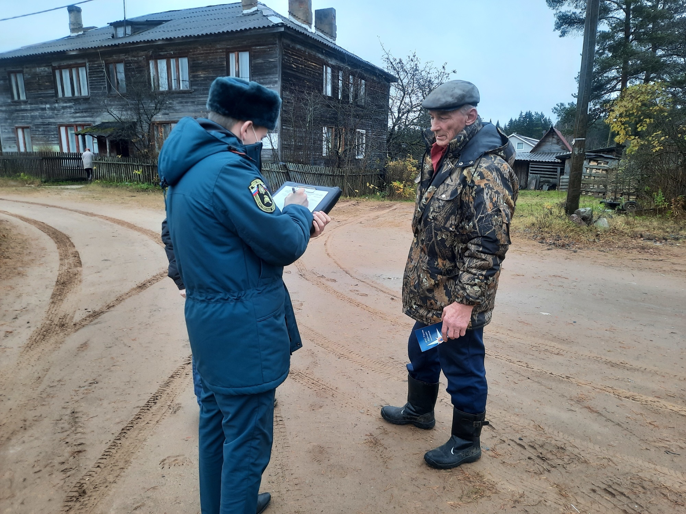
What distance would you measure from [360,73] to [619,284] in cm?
1824

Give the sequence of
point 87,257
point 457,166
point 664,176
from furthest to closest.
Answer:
point 664,176
point 87,257
point 457,166

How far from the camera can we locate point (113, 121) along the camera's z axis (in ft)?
69.4

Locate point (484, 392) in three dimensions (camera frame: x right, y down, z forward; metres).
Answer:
(0.76, 0.73, 2.34)

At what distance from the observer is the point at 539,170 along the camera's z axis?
31.9m

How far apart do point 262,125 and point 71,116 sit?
1006 inches

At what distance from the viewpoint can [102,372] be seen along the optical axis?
3320 millimetres

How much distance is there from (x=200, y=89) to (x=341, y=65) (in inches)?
256

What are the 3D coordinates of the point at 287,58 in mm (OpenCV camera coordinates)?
(-2213, -7955, 17297)

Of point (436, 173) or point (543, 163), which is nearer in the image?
point (436, 173)

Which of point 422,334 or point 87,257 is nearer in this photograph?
point 422,334

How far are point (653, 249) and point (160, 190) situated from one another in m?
15.1

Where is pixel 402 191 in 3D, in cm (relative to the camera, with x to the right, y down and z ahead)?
(224, -245, 1627)

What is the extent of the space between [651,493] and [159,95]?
71.3 feet

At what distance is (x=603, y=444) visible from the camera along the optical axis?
8.33 feet

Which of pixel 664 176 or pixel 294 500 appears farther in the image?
pixel 664 176

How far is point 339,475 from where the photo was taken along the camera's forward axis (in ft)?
7.61

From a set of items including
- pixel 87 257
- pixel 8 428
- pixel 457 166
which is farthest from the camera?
pixel 87 257

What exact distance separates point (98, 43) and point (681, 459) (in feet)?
84.3

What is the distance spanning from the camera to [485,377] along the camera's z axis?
7.80 feet

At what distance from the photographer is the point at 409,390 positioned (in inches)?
108

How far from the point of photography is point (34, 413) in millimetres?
2807

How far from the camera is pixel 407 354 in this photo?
12.3 feet
